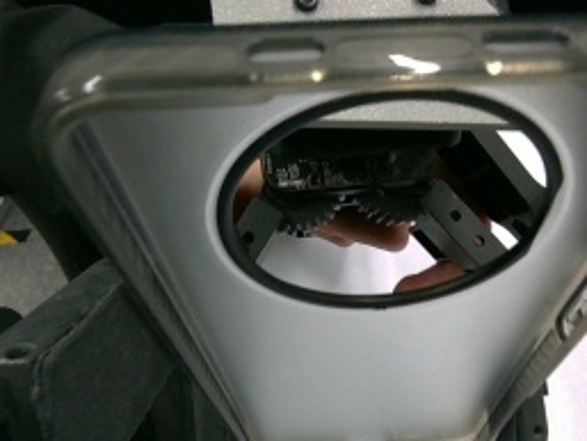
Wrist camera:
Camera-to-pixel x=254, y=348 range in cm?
9.1 centimeters
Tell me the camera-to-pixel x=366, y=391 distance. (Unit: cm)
11.5 centimeters
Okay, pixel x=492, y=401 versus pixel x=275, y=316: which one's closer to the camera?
Pixel x=275, y=316
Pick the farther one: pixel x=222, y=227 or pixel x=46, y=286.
Pixel x=46, y=286
